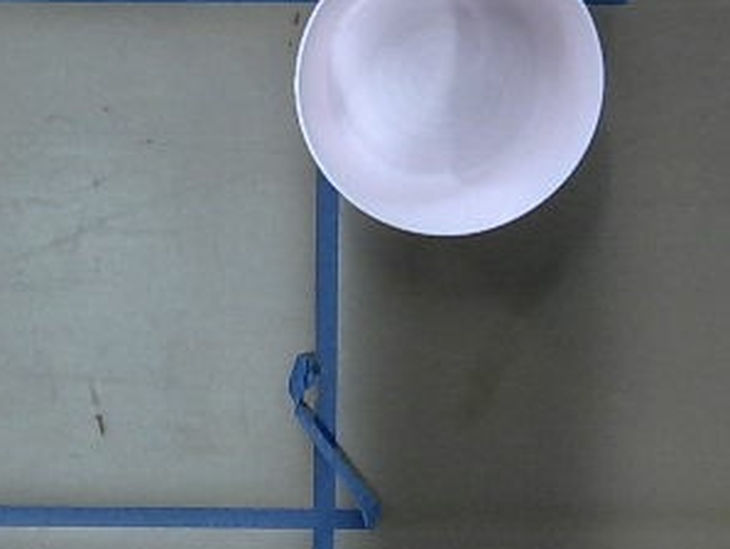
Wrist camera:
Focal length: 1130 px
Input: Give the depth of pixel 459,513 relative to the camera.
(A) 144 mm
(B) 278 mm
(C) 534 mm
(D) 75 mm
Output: C
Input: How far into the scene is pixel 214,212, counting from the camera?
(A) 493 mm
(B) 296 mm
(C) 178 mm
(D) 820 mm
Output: A
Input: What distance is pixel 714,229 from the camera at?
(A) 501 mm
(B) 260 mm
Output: A
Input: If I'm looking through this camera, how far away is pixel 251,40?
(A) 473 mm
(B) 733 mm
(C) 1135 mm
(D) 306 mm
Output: A
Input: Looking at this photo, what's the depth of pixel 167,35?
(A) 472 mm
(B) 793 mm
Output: A
